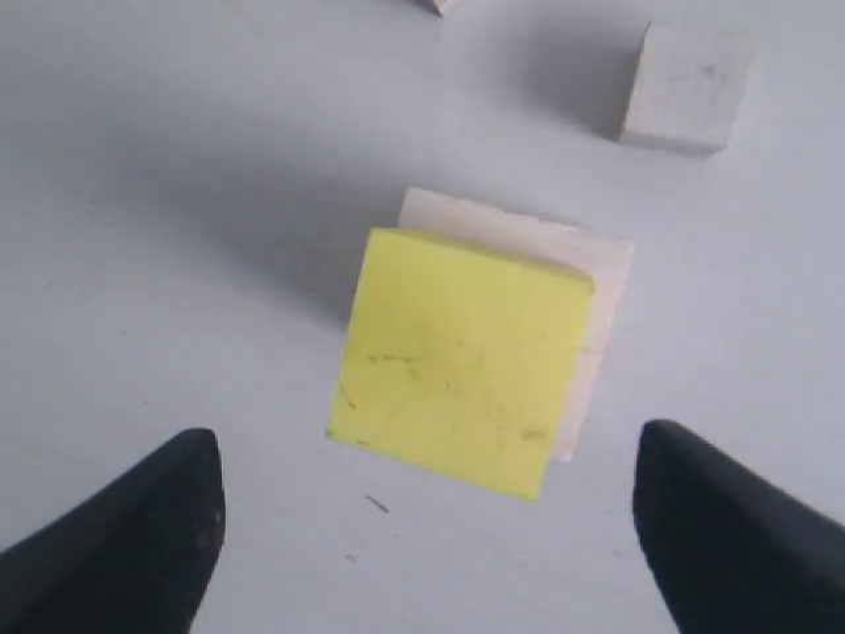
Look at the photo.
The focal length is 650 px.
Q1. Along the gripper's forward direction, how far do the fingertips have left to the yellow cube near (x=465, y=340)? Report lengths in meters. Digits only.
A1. 0.053

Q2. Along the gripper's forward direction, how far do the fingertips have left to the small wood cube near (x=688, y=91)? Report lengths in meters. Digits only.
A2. 0.154

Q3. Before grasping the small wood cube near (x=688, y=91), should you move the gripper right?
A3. yes

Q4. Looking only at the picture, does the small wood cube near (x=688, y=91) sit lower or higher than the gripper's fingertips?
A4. higher

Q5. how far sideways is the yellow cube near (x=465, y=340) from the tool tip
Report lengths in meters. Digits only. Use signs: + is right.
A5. 0.011

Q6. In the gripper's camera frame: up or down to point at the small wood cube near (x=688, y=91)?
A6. up

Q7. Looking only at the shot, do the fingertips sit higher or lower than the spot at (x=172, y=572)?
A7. higher

